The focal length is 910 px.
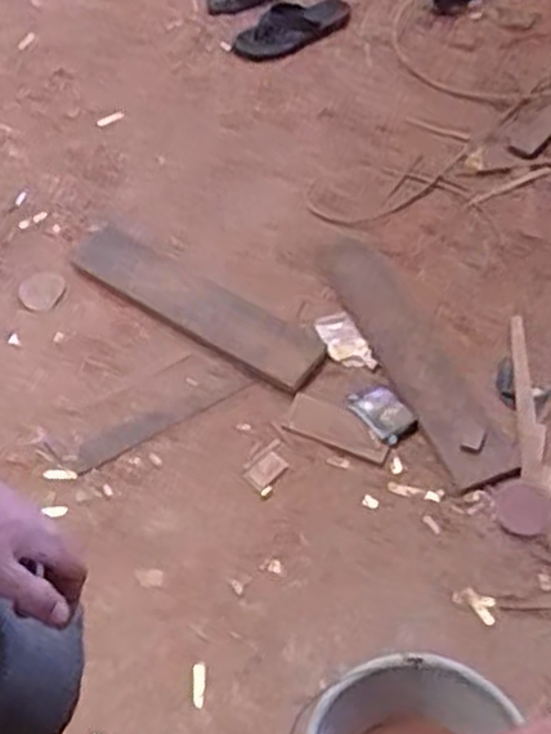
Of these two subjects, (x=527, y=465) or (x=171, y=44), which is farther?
(x=171, y=44)

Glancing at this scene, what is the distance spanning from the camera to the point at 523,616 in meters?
1.37

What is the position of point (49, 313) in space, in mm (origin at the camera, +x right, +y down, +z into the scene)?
(-429, -100, 1711)

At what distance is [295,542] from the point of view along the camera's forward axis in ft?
4.70

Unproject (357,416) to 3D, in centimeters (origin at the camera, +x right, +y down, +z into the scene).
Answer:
(13.5, 8.4, 153.4)

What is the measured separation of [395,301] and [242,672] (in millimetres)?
740

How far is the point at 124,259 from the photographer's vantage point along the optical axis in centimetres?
178.8

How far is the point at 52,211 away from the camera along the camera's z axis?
72.94 inches

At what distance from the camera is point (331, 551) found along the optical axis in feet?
4.68

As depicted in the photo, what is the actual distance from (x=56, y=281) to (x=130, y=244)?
7.17 inches

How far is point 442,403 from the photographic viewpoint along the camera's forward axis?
155.2cm

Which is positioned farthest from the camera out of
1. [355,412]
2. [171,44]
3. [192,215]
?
[171,44]

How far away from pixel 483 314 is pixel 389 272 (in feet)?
0.64

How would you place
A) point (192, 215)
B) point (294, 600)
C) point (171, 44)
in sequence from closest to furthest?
point (294, 600) → point (192, 215) → point (171, 44)

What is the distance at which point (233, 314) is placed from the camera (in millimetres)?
1687

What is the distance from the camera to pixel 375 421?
1528 millimetres

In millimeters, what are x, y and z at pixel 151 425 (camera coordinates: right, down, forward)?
(-216, 102, 1562)

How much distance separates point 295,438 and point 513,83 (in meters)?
1.04

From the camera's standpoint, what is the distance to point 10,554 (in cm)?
51.3

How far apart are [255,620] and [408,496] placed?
0.32 metres

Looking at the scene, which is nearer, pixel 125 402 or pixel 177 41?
pixel 125 402

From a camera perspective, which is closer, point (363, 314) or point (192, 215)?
point (363, 314)

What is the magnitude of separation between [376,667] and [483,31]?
159.7cm
